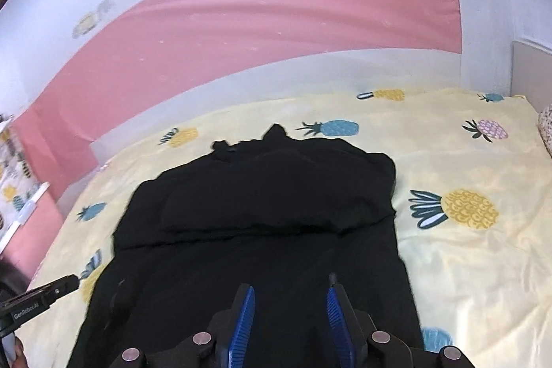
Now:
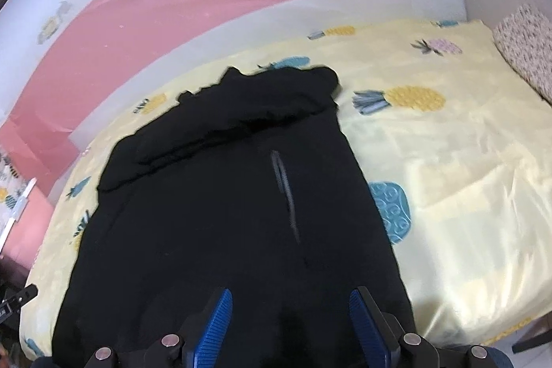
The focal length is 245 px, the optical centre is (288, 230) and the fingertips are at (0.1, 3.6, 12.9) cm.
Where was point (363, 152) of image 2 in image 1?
[420, 286]
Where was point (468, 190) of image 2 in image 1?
[505, 339]
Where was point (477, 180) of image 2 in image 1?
[515, 327]
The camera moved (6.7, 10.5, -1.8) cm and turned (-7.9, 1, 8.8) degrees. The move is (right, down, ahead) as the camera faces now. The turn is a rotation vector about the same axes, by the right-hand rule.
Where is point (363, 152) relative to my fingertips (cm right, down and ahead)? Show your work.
In image 1: (420, 286)
Lens distortion: too large to triangulate
Depth ≈ 29.1 cm
Right of the camera ≈ 9.6 cm
Down from the camera ≈ -10.0 cm
From the fingertips = (right, down, depth) - fingertips = (9.6, -10.0, 29.1) - (0.1, 3.6, 12.9) = (9.5, -13.6, 16.2) cm
Would closing now pinch that exact spot? no
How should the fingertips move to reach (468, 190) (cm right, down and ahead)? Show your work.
In image 1: (505, 339)
Lens distortion: too large to triangulate
Depth ≈ 20.9 cm
Right of the camera ≈ 19.5 cm
Down from the camera ≈ -4.3 cm
From the fingertips = (right, down, depth) - fingertips = (19.5, -4.3, 20.9) - (0.1, 3.6, 12.9) = (19.4, -7.9, 8.0) cm
Would closing now pinch that exact spot? no
